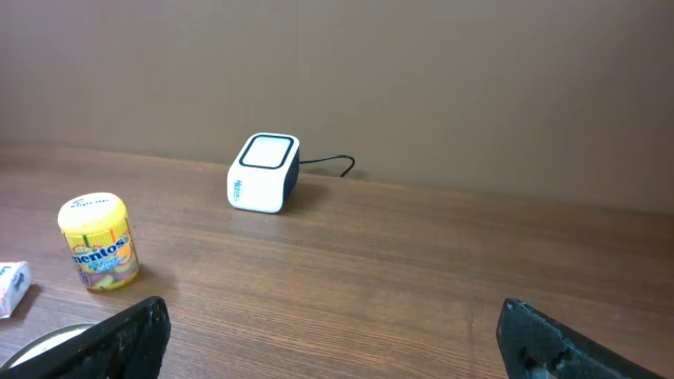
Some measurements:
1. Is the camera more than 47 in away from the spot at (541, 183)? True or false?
false
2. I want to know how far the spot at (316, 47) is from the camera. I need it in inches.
~22.9 in
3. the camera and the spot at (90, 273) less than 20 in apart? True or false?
true
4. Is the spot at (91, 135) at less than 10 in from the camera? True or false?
false
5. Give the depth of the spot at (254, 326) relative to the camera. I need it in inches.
~12.7 in
